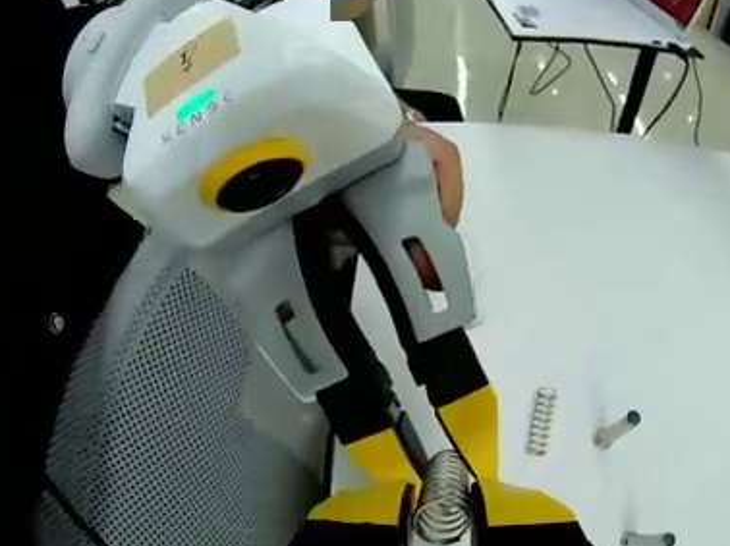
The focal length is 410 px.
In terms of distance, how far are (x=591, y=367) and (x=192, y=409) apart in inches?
11.85

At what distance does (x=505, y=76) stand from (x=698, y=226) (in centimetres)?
220.9

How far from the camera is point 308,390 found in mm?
143

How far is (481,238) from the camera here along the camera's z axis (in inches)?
15.26

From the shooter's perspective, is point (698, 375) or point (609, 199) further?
point (609, 199)

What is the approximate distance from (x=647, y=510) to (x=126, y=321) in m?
0.371

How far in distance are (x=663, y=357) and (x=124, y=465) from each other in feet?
1.335

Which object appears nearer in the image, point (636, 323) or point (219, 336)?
point (219, 336)

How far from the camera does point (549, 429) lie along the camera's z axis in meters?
0.266

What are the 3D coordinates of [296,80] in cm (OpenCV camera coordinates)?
(-1.5, -3.9, 7.5)

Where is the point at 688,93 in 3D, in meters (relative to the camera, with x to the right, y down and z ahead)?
(2.224, -1.373, 2.039)

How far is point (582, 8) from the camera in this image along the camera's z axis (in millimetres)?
431

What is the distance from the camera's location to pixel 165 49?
0.080 metres

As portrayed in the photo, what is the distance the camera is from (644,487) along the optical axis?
0.221 metres

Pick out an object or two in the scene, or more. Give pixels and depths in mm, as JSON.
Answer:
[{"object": "white desk", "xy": [564, 4], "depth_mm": 441}]

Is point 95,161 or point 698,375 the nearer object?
point 95,161

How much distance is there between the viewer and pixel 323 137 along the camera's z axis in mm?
92

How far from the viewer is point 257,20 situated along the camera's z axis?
3.00 inches
